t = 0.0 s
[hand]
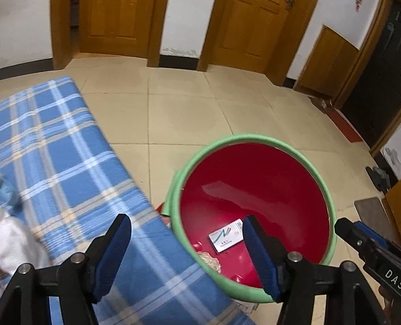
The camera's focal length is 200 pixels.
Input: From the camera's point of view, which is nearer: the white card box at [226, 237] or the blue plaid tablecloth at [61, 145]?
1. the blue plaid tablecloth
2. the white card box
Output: 1.
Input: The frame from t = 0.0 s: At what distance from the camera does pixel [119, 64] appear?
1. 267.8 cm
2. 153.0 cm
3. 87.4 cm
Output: 2.
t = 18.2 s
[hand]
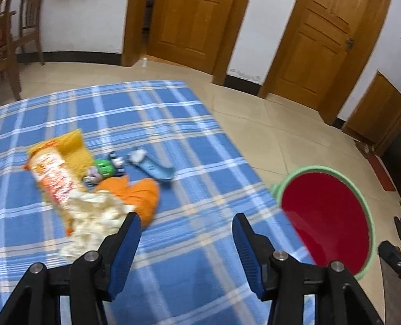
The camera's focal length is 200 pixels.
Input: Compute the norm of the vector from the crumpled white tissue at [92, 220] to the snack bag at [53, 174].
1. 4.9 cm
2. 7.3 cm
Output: 2.
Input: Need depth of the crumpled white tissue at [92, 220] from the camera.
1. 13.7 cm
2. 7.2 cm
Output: 1.
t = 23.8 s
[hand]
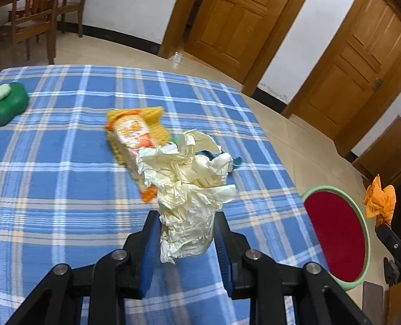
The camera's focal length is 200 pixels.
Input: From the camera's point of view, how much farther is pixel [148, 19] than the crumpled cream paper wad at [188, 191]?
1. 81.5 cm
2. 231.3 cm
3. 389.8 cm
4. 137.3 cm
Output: 4.
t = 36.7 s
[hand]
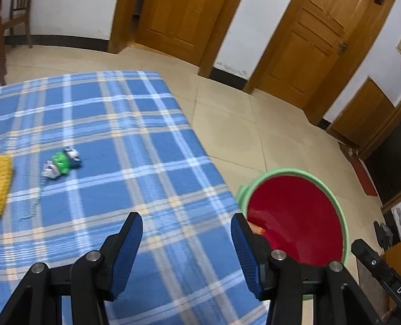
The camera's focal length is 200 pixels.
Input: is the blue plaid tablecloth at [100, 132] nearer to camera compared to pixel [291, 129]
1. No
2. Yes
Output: 2.
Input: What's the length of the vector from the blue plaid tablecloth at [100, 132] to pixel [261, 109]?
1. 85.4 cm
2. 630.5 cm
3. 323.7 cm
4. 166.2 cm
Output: 4.
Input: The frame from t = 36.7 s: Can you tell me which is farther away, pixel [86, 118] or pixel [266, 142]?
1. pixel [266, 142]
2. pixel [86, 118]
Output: 1.
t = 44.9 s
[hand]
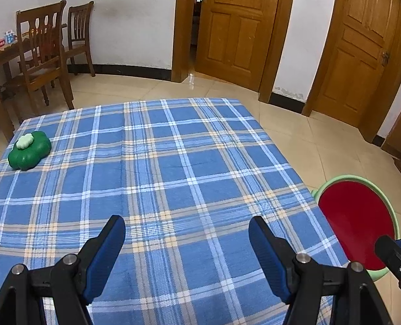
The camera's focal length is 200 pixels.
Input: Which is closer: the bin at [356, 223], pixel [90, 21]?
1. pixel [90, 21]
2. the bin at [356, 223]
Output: 2.
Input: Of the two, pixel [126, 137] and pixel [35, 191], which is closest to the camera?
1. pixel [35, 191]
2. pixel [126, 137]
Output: 1.
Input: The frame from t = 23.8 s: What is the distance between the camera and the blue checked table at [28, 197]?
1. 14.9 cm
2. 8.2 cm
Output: 1.
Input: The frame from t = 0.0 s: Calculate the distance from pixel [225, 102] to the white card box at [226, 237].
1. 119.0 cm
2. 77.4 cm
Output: 1.
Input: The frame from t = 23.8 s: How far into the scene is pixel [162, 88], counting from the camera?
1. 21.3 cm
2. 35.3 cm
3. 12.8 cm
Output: 2.
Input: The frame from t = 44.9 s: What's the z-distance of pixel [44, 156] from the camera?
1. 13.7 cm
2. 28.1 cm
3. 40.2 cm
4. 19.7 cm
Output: 2.
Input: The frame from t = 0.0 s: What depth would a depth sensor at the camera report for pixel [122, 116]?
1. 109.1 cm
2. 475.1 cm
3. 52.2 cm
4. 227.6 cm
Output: 1.
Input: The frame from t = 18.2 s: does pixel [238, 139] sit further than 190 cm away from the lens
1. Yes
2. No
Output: 2.
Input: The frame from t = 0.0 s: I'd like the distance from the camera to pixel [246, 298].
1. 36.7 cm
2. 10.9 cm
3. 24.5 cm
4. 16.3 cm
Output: 4.
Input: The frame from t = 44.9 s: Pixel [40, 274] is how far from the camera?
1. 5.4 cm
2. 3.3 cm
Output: 1.
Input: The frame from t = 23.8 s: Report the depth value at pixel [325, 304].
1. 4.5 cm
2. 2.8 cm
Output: 1.
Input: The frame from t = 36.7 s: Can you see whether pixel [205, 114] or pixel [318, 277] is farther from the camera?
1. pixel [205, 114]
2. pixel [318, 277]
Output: 1.
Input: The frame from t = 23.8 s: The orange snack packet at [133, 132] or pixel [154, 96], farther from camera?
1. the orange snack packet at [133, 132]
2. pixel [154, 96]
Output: 2.
